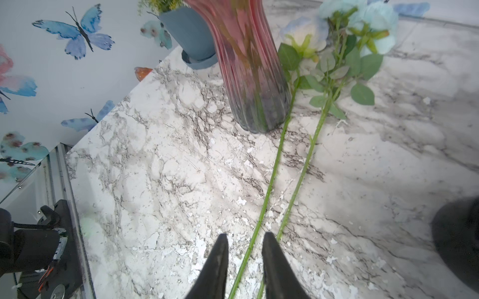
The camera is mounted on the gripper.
<question>If the gripper visits the pale blue-tinged rose at (305, 26) and then comes home, is the outward part of the trip rightward as seen from the wrist camera?</question>
<answer>yes</answer>
<question>To close the sideways distance to the pale blue-tinged rose at (305, 26), should the arm shift right or left as seen by the wrist camera?</question>
<answer>right</answer>
